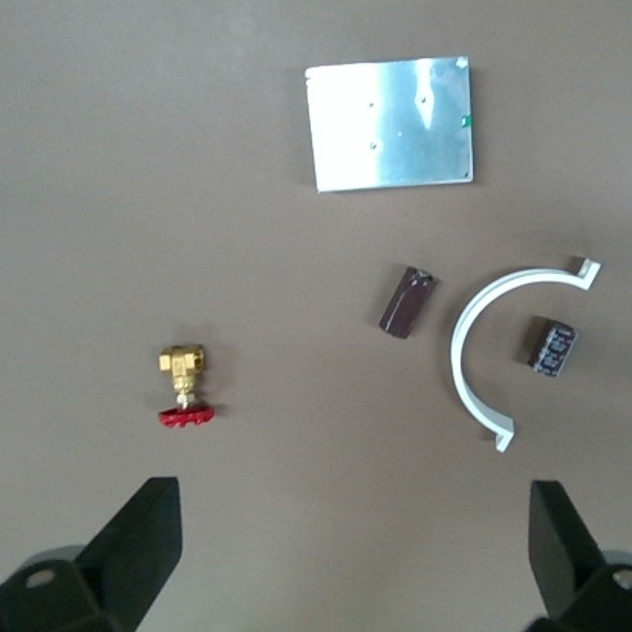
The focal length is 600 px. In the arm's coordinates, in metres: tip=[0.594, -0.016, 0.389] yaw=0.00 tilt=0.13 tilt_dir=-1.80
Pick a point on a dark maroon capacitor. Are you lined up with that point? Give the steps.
Dark maroon capacitor: at (412, 293)
Spot straight below the gripper: (393, 263)
Gap right in the image ≈ 0.017 m
Gap up in the image ≈ -0.023 m
Image right, in the arm's axes = (cos(yaw), sin(yaw)) = (cos(0.00), sin(0.00)) = (1.000, 0.000)
Image up, in the arm's axes = (-sin(yaw), cos(yaw)) = (0.000, 1.000)
Move = gap right × image right + gap up × image up = 0.017 × (1.000, 0.000) + (-0.023) × (0.000, 1.000) = (0.017, -0.023) m
Goal = tip + move = (0.594, -0.016) + (0.017, -0.023) = (0.611, -0.039) m
Length of the move = √(0.017² + (-0.023)²) = 0.029 m
Lined up (within 0.02 m)? 0.029 ≥ 0.02, so no
